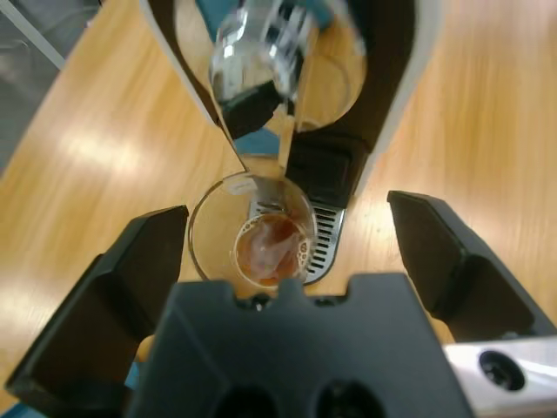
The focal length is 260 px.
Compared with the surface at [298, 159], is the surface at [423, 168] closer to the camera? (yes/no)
no
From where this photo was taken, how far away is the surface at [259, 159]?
10.9 cm
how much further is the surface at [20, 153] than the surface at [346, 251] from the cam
7.0 cm
